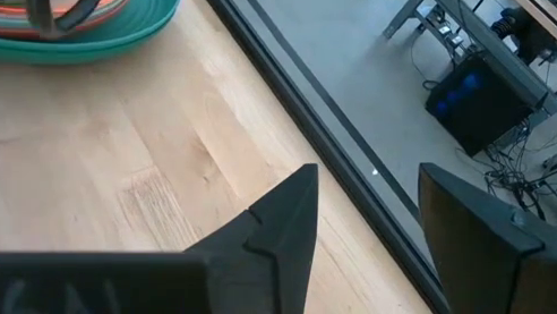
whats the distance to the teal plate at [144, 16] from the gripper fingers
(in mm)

Straight-line range from the fingertips to the teal plate: 324 mm.

